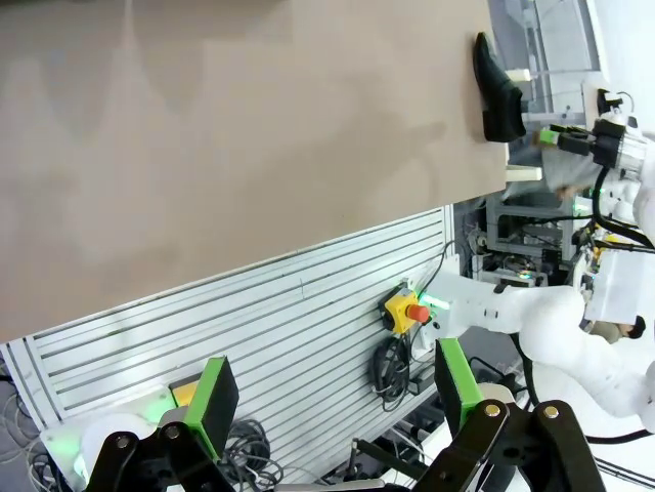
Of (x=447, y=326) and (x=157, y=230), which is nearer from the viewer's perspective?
(x=157, y=230)

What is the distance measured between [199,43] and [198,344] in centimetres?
45.0

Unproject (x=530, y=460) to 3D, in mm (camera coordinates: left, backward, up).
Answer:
(-64, -92, -66)

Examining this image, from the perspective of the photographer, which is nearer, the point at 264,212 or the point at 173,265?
the point at 173,265

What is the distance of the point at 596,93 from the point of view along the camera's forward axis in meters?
1.940

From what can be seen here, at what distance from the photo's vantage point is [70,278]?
0.319 meters

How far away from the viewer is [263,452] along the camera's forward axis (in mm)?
655

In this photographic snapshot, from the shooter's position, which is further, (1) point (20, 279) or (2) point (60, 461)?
(2) point (60, 461)

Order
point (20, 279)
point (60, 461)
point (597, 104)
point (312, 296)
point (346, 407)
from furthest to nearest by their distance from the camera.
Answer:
point (597, 104), point (346, 407), point (312, 296), point (60, 461), point (20, 279)

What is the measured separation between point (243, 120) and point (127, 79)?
15.0 cm

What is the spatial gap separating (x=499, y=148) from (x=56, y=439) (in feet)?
3.705

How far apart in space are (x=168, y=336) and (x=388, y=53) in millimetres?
589

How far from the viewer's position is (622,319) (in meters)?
1.830

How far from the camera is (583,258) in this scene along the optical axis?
2.143 meters

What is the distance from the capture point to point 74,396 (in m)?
0.440

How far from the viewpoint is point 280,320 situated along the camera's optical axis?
676mm

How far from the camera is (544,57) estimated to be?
9.686ft

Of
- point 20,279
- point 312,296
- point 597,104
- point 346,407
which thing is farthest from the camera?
point 597,104

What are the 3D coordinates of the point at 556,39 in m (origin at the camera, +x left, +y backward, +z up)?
(-2.263, -2.778, 2.119)

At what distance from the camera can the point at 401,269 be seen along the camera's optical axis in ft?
2.893

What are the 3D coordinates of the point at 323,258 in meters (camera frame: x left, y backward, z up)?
(0.011, -0.722, -0.013)

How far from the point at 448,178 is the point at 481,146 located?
0.554 ft

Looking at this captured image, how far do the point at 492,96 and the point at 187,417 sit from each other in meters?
0.870
